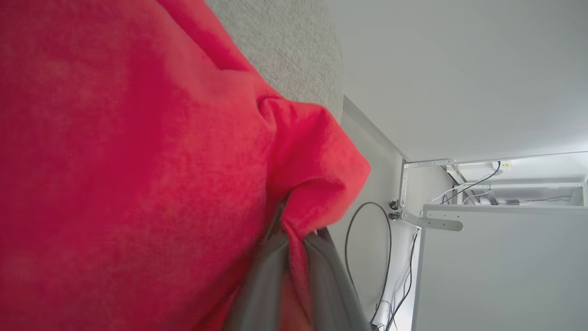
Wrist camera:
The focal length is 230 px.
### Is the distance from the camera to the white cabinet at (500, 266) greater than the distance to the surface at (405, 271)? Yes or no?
No

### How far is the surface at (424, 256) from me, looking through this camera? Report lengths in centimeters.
I'd say 97.0 centimeters.

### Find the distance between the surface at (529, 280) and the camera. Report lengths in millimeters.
About 709 millimeters from the camera.

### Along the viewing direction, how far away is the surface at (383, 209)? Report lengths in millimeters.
It's roughly 975 millimeters from the lens.

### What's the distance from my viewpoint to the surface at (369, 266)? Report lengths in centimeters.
It's roughly 87.7 centimeters from the lens.

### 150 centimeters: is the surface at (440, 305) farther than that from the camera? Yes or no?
No

